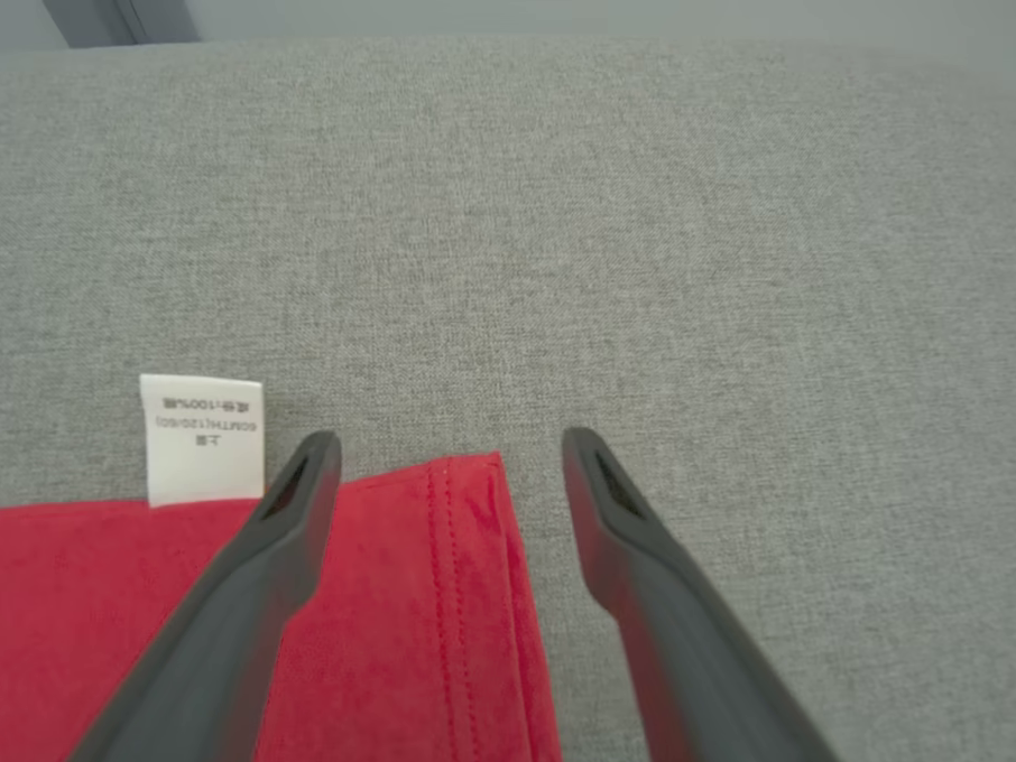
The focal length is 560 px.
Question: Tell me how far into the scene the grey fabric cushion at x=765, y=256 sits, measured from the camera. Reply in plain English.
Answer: The grey fabric cushion at x=765, y=256 sits about 18 centimeters away.

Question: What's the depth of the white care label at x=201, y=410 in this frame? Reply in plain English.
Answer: The camera is 13 centimeters from the white care label at x=201, y=410.

